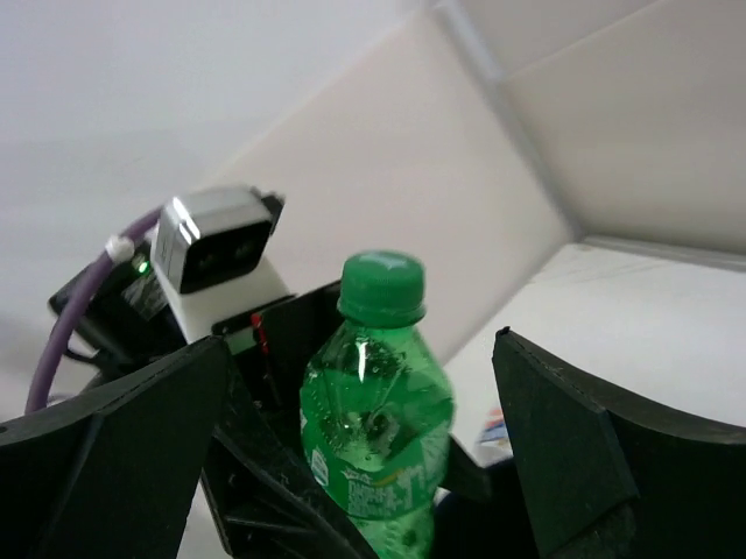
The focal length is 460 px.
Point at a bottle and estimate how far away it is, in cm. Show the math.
Location: (374, 420)
Edges: (300, 404), (454, 404)
Size in the image = 454 - 300 = 154 px
Real size ≈ 6.1 cm
Distance = focal length · real size / size in the image = 460 · 6.1 / 154 = 18.2 cm
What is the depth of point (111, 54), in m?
0.679
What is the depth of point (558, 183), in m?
0.941
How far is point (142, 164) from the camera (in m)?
0.713
